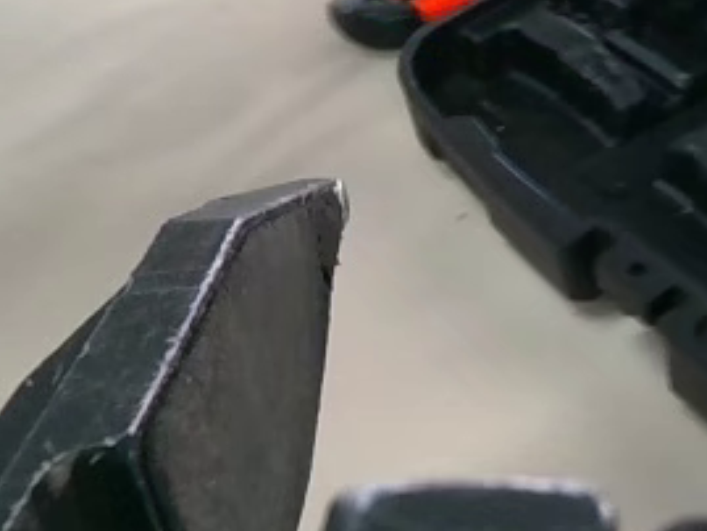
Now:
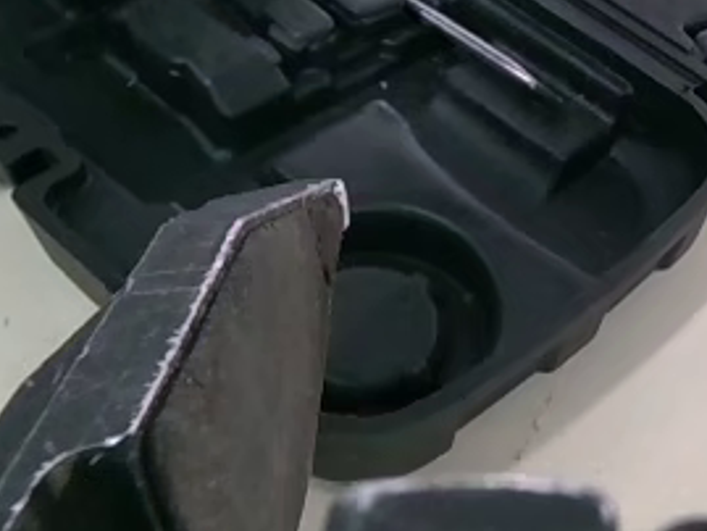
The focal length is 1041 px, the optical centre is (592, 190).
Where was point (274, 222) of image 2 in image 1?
on the gripper
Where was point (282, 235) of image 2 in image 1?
on the gripper
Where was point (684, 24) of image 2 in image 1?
out of view
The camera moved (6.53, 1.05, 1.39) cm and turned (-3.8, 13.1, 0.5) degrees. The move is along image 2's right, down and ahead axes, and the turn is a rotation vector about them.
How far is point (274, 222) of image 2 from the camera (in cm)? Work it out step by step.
Same point in image 1: it moves with the camera, so can't triangulate
Estimated depth ≈ 8.2 cm
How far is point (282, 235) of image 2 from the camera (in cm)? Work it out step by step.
Same point in image 1: it moves with the camera, so can't triangulate
Estimated depth ≈ 8.4 cm
